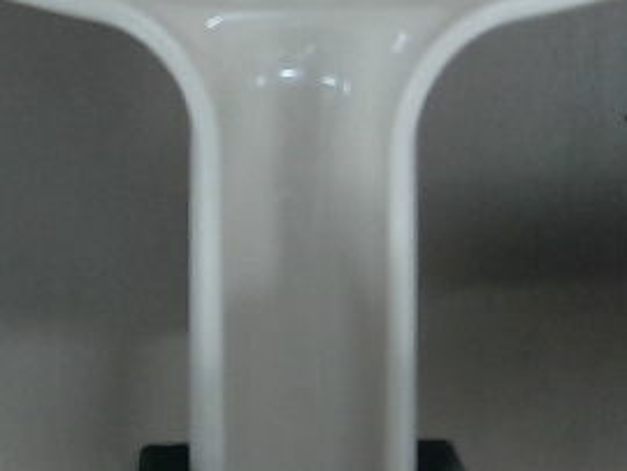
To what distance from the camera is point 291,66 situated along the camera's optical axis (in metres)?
0.160

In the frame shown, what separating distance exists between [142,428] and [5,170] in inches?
2.44

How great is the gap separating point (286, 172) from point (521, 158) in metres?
0.080

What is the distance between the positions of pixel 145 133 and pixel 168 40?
0.064m

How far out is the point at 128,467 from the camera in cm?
23.2

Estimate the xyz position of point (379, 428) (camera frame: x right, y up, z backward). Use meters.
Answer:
(0.009, -0.028, -0.159)

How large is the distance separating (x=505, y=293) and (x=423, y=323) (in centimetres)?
1.8

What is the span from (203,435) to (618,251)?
0.368 ft

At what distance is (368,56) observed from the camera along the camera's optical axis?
16.0 centimetres

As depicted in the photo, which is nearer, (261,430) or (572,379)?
(261,430)

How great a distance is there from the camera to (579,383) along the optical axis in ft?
0.772

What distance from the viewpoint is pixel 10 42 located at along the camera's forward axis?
21.2 cm

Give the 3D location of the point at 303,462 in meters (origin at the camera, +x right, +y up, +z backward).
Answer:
(-0.002, -0.033, -0.160)

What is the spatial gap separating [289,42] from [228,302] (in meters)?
0.039

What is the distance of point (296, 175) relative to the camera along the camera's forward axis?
160mm

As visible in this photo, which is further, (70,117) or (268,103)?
(70,117)

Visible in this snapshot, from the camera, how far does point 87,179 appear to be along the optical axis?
219 millimetres

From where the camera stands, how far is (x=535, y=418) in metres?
0.236

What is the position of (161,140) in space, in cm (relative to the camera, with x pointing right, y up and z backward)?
(-3.1, 1.9, -21.8)

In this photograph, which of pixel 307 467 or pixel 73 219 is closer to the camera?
pixel 307 467

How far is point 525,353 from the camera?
0.764ft
